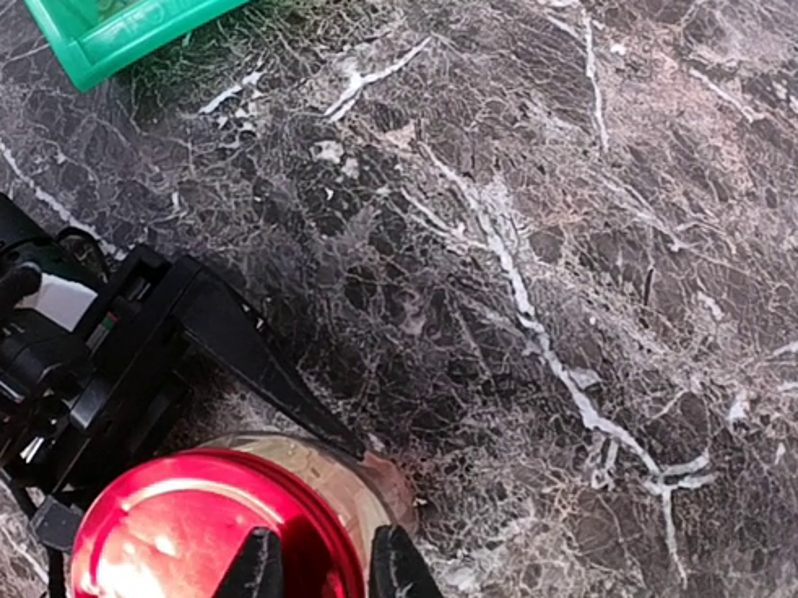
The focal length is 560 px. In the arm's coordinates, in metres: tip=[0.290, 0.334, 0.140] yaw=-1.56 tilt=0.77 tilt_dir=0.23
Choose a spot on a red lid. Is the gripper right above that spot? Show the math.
Red lid: pixel (161, 535)
Where the gripper would land: (328, 548)
Error right in the image: about -0.034 m
Error up in the image: about 0.000 m
Image right, in the arm's axes = (cos(yaw), sin(yaw)) = (cos(-1.56), sin(-1.56)) = (0.011, -1.000)
Image up, in the arm's axes = (-sin(yaw), cos(yaw)) = (1.000, 0.011)
Move = error right * image right + error up * image up = -0.034 * (0.011, -1.000) + 0.000 * (1.000, 0.011) = (0.000, 0.034) m
Target = tip + move = (0.290, 0.334) + (0.000, 0.034) = (0.290, 0.368) m
Length of the move = sqrt(0.000^2 + 0.034^2) = 0.034 m
Lined up (within 0.02 m)? 0.034 >= 0.02, so no
